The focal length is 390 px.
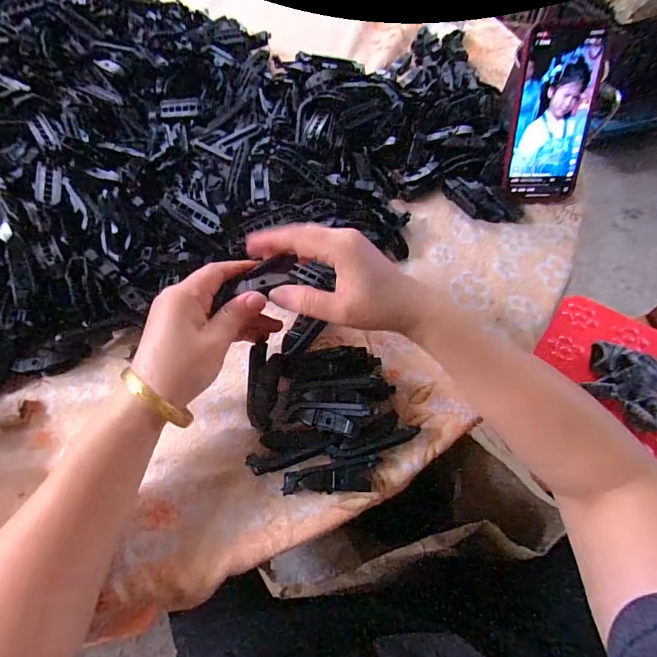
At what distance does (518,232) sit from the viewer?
1.345 ft

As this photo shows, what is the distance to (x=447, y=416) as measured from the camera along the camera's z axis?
1.055ft

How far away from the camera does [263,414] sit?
1.001 feet

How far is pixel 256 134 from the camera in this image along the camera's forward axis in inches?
16.14

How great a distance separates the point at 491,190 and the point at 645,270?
99.7cm

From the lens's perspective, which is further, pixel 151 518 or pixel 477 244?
pixel 477 244

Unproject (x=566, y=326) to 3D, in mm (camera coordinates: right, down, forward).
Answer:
(415, -3, 677)

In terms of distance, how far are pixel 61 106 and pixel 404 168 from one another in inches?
14.44

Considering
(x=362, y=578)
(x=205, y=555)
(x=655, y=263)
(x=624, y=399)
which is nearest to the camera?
(x=205, y=555)

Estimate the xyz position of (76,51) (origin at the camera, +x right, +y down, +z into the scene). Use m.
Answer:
(-0.299, -0.330, 0.461)

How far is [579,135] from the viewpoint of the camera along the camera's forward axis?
38.6 cm

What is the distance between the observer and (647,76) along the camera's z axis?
1156mm

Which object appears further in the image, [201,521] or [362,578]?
[362,578]

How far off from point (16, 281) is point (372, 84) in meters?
0.413

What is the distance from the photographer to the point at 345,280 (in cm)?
26.8

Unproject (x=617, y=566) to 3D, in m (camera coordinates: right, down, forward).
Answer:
(0.198, 0.163, 0.267)

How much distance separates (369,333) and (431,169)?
20.4cm

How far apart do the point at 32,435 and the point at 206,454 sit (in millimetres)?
138

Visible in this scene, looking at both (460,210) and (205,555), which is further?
(460,210)

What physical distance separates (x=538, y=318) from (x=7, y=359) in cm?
46.3

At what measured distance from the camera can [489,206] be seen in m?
0.416

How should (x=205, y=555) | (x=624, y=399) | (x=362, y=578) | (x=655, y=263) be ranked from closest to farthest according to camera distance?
1. (x=205, y=555)
2. (x=362, y=578)
3. (x=624, y=399)
4. (x=655, y=263)

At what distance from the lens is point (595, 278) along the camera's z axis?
1.132 metres
